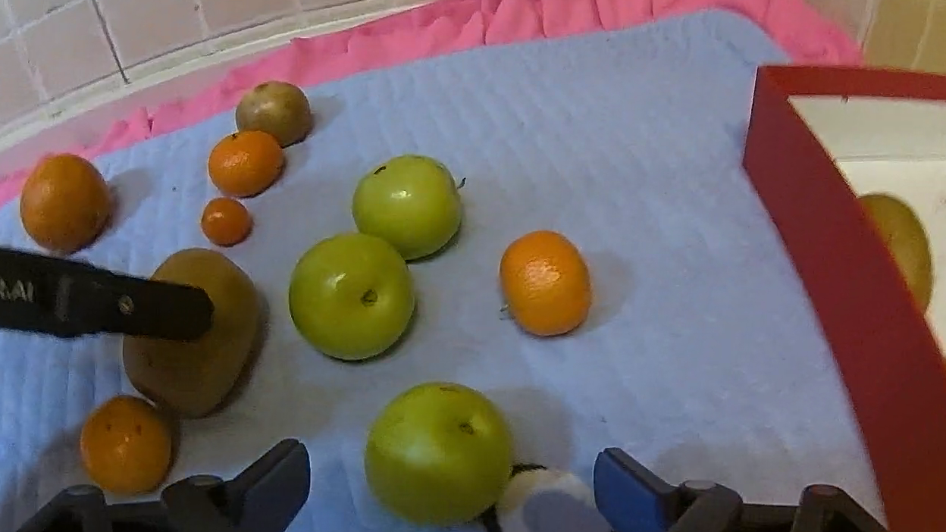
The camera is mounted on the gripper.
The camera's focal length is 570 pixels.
Where along the depth axis is the brown fruit at (903, 244), counting from the camera?

18.7 cm.

Verify: width of the mandarin at (545, 282) > 8.3 cm? (Y/N)

N.

What's the depth to the red box at (862, 297)?

18.8 cm.

Check whether the green apple at (437, 452) measures more than 2.1 cm from side to side. (Y/N)

Y.

